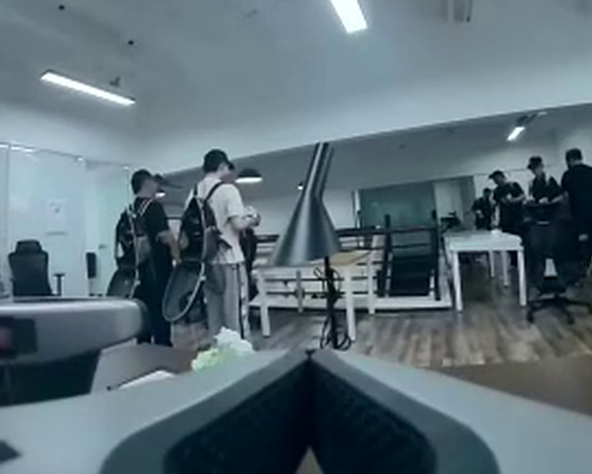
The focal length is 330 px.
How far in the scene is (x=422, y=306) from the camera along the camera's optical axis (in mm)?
3453

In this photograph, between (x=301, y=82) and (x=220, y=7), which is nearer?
(x=220, y=7)

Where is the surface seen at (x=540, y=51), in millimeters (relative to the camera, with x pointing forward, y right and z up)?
(2834, 2780, 2058)

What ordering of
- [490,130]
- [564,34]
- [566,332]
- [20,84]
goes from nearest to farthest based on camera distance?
[566,332] < [564,34] < [20,84] < [490,130]

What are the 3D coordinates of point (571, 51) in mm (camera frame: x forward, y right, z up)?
(2674, 3119, 2036)

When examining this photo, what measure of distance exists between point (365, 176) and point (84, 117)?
177.02 inches

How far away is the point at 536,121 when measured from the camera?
13.998 ft

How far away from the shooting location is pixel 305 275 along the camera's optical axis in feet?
13.022

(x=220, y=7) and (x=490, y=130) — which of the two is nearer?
(x=220, y=7)

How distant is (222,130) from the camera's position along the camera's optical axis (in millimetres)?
4687

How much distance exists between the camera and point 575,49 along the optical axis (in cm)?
264.5

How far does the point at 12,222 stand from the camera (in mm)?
3471

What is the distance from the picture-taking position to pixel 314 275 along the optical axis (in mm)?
3963

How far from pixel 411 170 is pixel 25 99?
5.740 m

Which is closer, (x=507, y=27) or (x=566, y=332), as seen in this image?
(x=566, y=332)

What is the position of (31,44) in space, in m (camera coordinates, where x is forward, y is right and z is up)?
(3.161, -3.386, 2.286)

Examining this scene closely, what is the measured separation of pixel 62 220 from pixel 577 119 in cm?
781.7

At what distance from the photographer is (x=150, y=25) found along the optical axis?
3379mm

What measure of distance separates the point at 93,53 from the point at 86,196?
85.26 inches

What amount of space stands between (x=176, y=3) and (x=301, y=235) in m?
3.766

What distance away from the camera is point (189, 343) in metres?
3.096

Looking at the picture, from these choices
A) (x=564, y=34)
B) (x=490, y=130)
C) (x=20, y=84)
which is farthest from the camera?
(x=490, y=130)

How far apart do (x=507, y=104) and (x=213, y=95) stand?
13.261 ft
